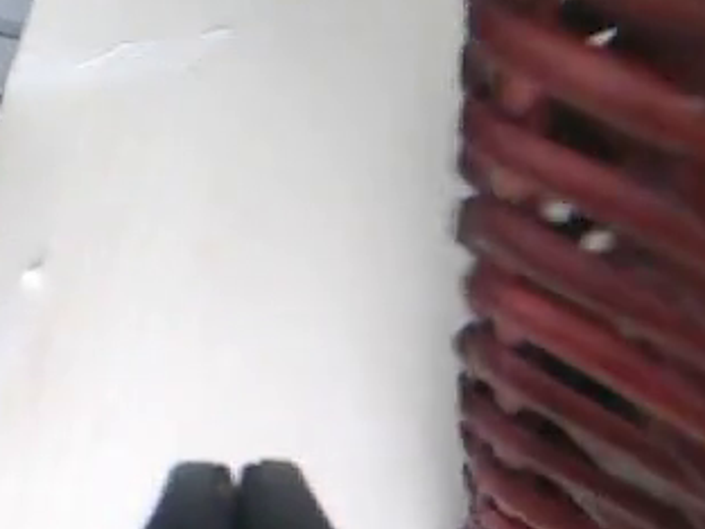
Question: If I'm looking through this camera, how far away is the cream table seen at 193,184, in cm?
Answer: Approx. 32.9 cm.

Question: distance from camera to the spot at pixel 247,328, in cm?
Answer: Approx. 29.2 cm.

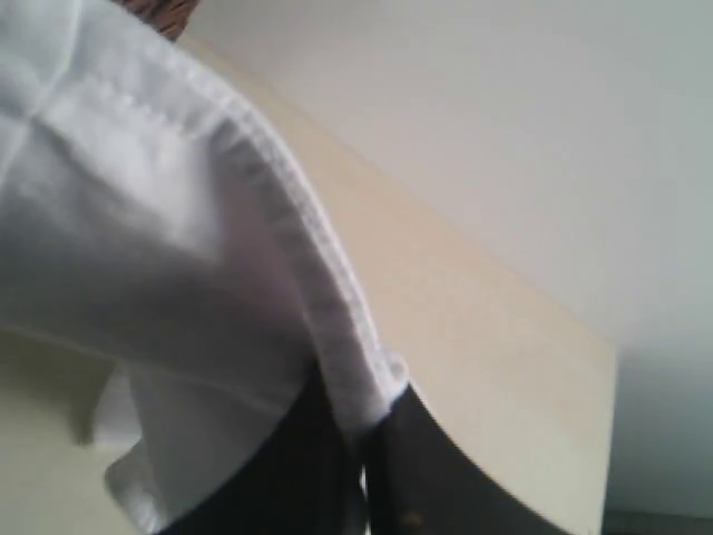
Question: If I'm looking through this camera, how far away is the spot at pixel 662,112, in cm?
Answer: Approx. 43.1 cm.

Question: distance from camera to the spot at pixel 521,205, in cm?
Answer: Approx. 56.9 cm.

